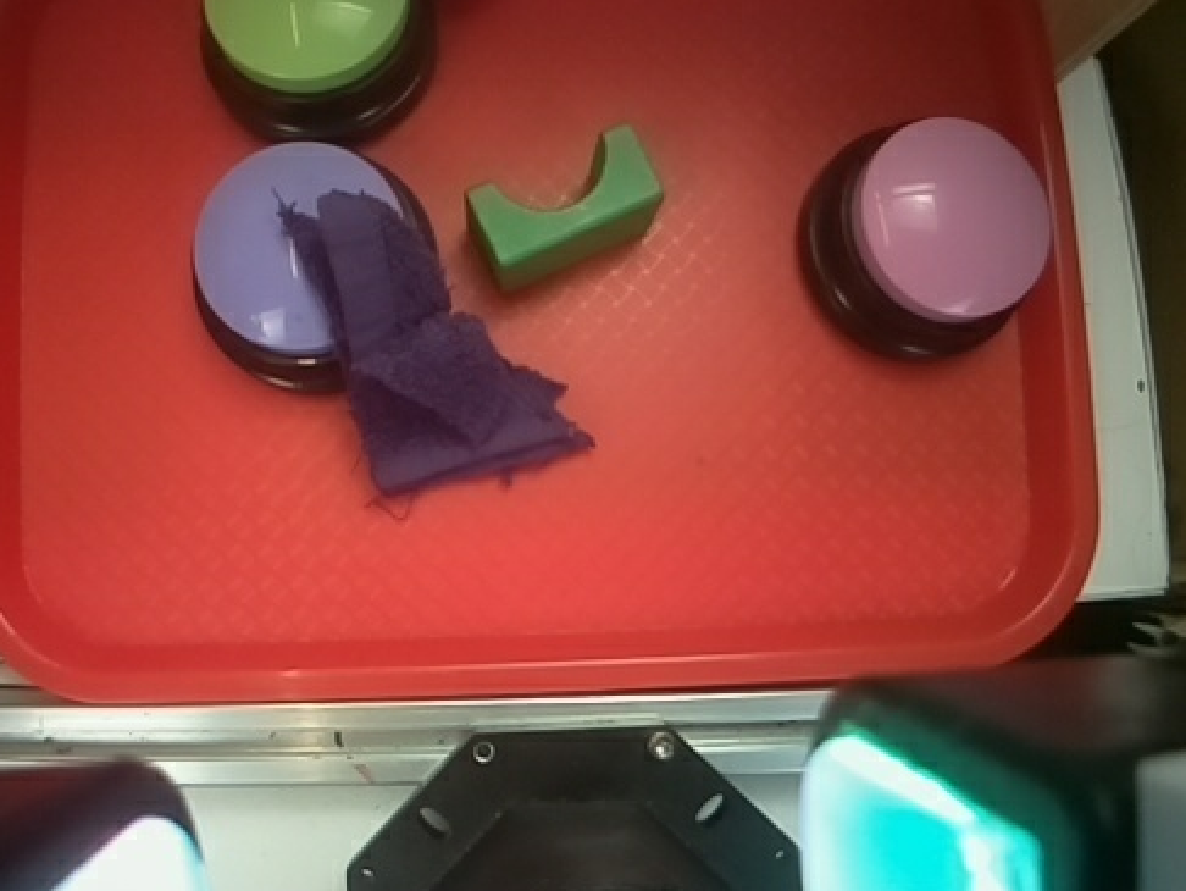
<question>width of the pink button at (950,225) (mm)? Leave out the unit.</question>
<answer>69</answer>
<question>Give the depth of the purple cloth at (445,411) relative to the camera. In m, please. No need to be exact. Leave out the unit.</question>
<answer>0.26</answer>
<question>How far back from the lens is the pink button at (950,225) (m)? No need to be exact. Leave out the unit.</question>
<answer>0.26</answer>
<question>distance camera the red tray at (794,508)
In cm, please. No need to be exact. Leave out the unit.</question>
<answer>29</answer>
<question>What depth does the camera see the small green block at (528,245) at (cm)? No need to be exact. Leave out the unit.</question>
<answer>27</answer>
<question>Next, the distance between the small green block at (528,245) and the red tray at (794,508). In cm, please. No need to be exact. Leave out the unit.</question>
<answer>13</answer>
